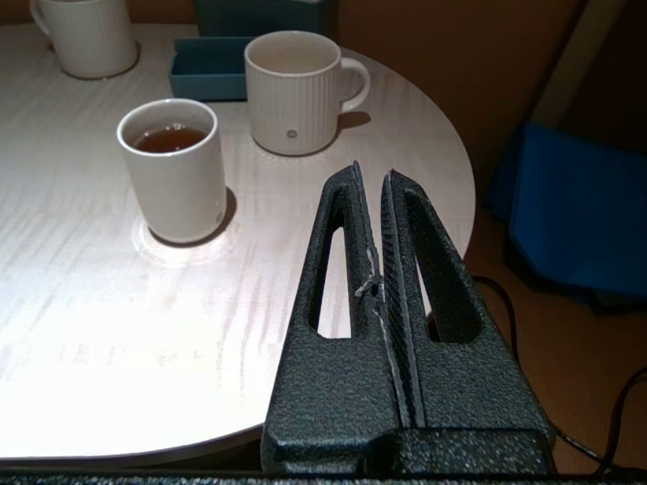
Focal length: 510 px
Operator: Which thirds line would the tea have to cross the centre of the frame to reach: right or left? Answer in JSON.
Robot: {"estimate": "right"}
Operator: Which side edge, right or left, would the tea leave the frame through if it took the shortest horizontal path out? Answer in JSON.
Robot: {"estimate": "left"}
